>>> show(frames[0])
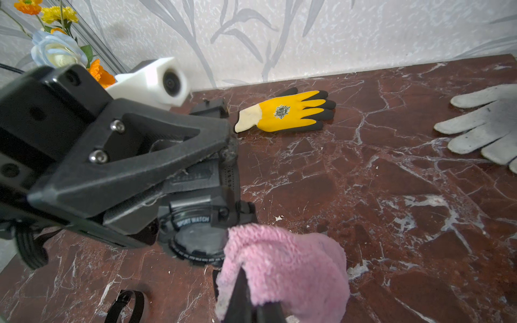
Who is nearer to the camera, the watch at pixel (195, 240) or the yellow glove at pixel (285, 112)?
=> The watch.
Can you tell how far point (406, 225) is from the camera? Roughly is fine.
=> 27 centimetres.
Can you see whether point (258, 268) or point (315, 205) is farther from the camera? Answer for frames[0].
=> Point (315, 205).
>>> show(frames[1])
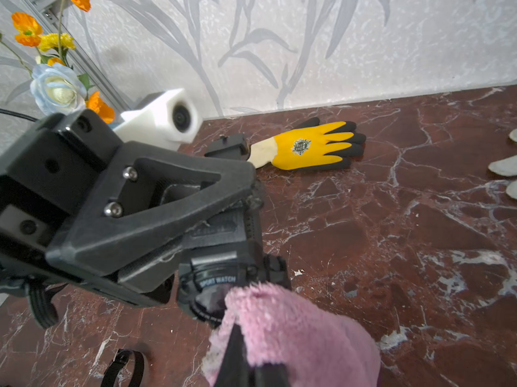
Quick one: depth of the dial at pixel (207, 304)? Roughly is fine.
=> 10 centimetres.
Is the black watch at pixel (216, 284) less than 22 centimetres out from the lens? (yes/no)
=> Yes.
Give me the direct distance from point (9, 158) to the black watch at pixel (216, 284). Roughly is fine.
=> 10 centimetres.
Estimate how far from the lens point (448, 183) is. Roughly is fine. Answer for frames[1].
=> 35 centimetres.
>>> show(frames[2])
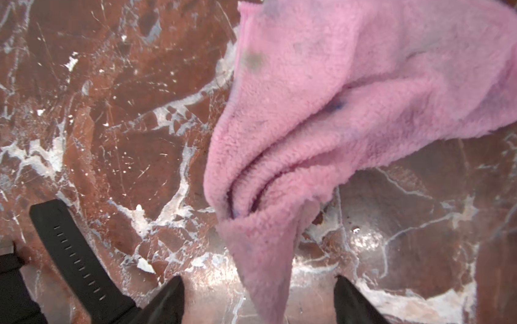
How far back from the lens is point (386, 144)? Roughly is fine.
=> 11 centimetres.
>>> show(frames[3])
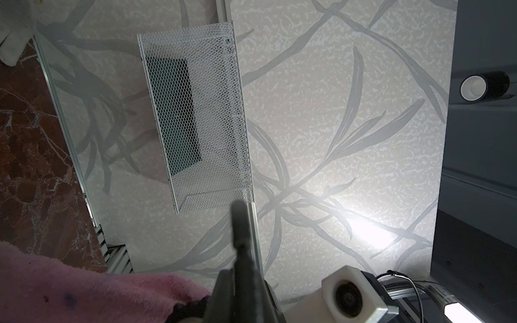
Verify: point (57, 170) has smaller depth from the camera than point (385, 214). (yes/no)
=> Yes.
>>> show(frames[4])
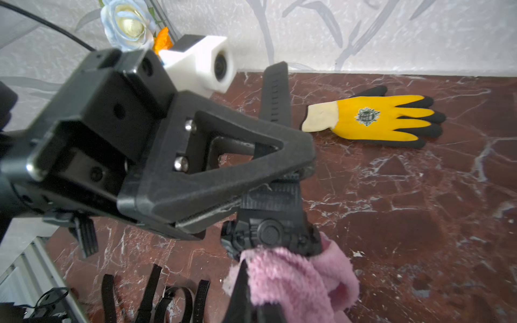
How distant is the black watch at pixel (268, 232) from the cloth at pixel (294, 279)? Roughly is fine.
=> 2 centimetres.
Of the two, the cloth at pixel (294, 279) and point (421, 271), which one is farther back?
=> Point (421, 271).
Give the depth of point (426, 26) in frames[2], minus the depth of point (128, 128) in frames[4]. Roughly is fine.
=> 2 centimetres.
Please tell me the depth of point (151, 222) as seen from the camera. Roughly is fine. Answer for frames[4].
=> 9 centimetres.
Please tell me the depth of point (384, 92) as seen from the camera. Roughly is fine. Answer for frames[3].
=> 60 centimetres.
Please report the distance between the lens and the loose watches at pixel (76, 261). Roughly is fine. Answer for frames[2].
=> 15 centimetres.
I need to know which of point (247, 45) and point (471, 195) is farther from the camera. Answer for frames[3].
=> Point (471, 195).
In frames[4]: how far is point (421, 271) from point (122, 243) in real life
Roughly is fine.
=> 56 centimetres.
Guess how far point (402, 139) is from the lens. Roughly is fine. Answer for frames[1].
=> 42 centimetres.
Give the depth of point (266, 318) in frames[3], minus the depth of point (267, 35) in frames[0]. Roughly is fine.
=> -44 centimetres.
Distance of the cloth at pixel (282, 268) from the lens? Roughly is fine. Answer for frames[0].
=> 7 centimetres.
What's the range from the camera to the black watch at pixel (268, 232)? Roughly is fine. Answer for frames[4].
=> 8 centimetres.
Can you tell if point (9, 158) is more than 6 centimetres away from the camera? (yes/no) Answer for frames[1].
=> Yes.
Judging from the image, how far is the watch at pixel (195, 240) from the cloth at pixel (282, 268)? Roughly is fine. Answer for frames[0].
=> 4 centimetres.
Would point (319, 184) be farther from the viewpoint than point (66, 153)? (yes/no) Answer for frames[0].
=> Yes.
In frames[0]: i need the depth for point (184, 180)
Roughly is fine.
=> 9 centimetres.
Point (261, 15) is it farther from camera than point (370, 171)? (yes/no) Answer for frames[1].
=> Yes.
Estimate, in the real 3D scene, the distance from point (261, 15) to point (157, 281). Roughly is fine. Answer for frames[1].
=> 55 centimetres.
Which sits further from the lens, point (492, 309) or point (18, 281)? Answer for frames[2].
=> Point (18, 281).
